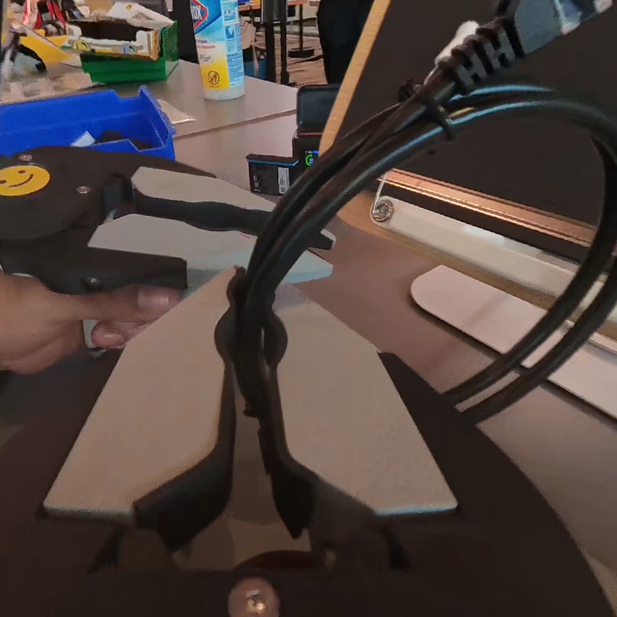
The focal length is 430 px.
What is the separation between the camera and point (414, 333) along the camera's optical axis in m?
0.29

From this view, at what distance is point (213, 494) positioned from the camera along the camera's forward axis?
7.0cm

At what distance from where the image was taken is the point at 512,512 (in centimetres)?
6.9

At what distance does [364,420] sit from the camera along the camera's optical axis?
8.0 centimetres

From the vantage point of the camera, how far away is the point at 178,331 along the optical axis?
98 millimetres

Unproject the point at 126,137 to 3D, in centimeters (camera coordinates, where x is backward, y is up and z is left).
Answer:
(-46.8, 19.7, 21.3)

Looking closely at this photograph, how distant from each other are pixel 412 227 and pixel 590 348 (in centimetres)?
14.6

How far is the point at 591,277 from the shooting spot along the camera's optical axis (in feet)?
0.48

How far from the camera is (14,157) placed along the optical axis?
0.19 meters

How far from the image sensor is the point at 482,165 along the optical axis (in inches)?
8.23

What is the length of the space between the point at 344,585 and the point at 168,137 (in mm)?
325

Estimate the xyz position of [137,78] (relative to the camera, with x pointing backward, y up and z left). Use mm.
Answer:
(-1009, 568, 429)

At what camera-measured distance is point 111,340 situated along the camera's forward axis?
215 mm

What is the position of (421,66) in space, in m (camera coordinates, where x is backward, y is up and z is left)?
(-0.232, 0.125, -0.055)
